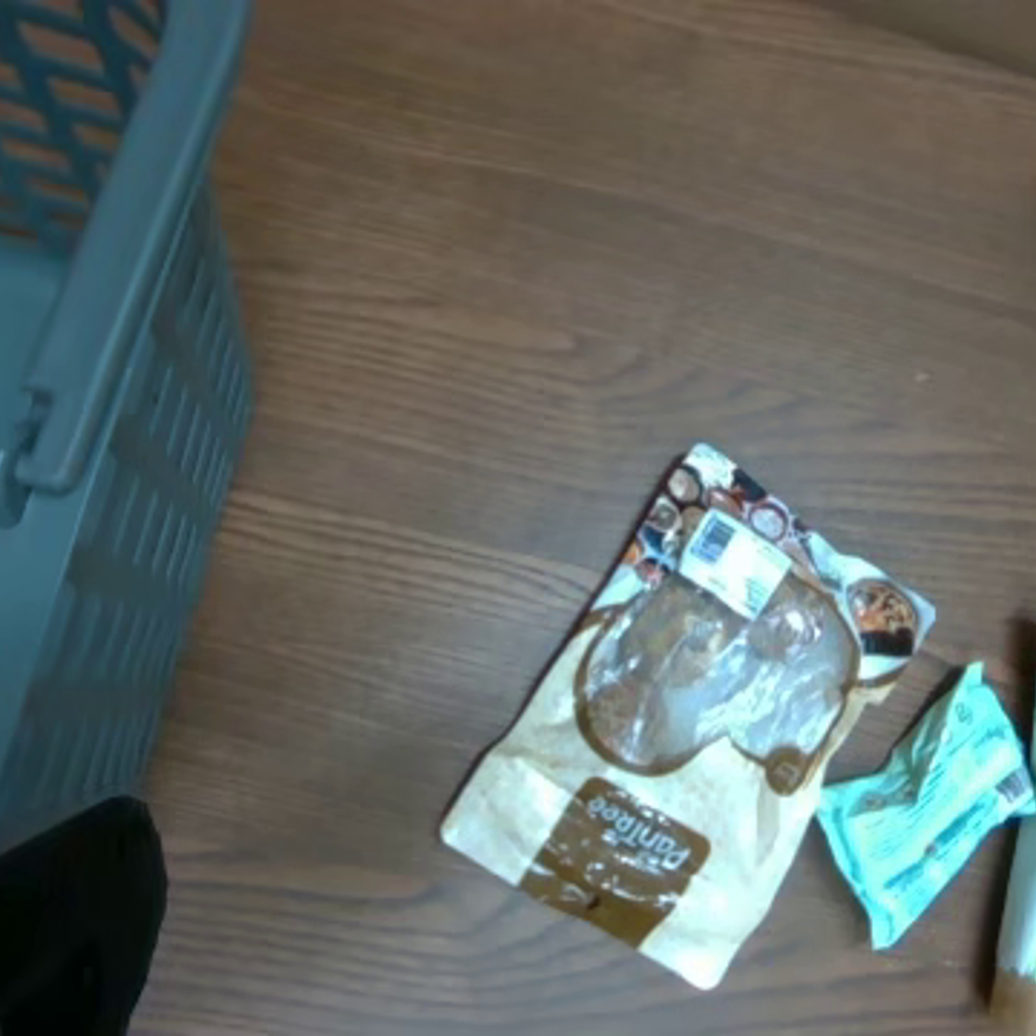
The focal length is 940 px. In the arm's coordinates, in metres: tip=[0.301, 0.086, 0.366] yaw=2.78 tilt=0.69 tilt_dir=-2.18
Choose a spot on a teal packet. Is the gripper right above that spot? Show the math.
Teal packet: pixel (907, 818)
Spot straight below the gripper: (476, 748)
Gap right in the picture ≈ 0.210 m
Gap up in the picture ≈ -0.032 m
Picture right, in the arm's axes = (cos(yaw), sin(yaw)) = (cos(2.78), sin(2.78)) = (-0.935, 0.354)
Picture up, in the arm's axes = (-sin(yaw), cos(yaw)) = (-0.354, -0.935)
Move = gap right × picture right + gap up × picture up = 0.210 × (-0.935, 0.354) + (-0.032) × (-0.354, -0.935) = (-0.185, 0.104) m
Target = tip + move = (0.301, 0.086) + (-0.185, 0.104) = (0.116, 0.190) m
Distance to move = √((-0.185)² + 0.104²) = 0.212 m
Lined up (within 0.02 m)? 0.212 ≥ 0.02, so no
